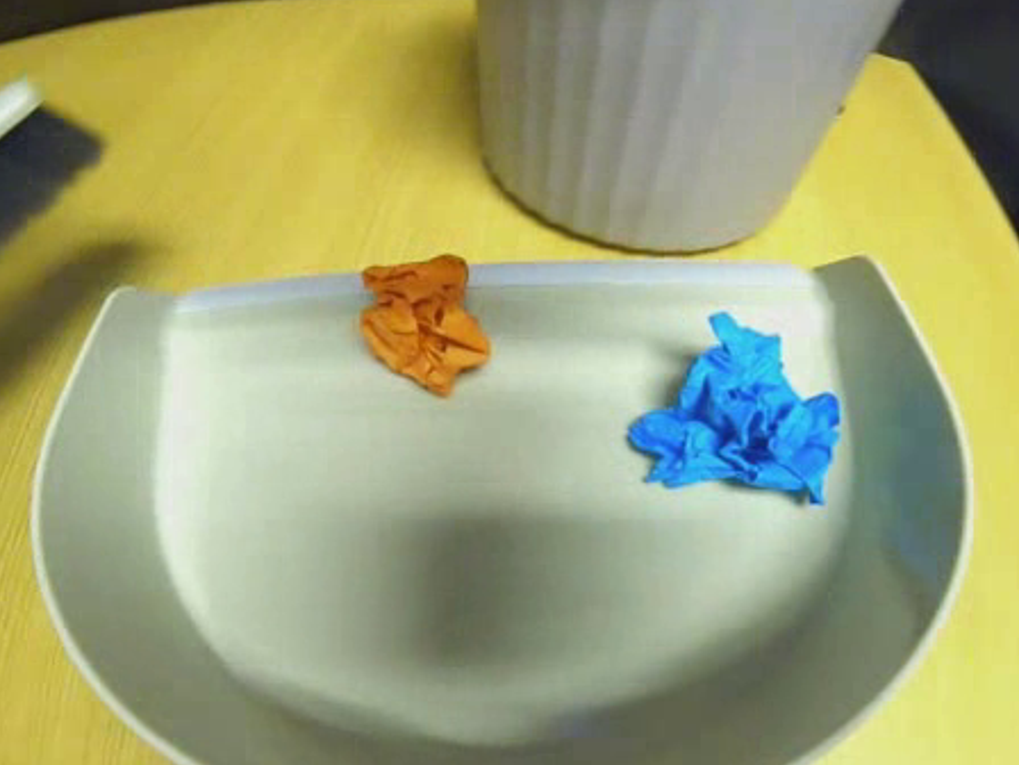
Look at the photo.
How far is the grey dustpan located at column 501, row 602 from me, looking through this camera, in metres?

0.165 metres

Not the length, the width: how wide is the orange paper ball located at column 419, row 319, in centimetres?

2.8 centimetres

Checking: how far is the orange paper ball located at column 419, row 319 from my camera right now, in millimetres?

180 millimetres

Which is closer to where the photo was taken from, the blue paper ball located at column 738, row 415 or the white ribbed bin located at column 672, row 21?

the blue paper ball

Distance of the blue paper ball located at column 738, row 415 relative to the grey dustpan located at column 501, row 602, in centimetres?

7.6 centimetres

